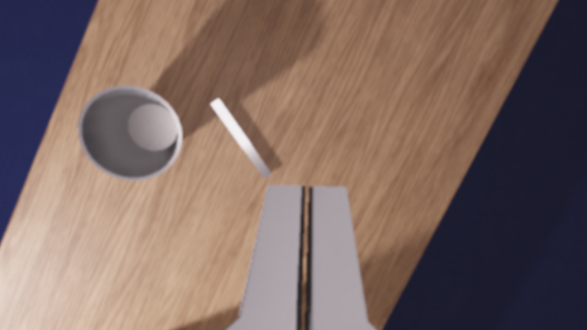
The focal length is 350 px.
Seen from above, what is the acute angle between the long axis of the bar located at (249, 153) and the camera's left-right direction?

56 deg

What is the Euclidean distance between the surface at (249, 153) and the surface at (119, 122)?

0.148 m

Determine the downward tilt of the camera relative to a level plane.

76 deg

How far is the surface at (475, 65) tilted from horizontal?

0 deg

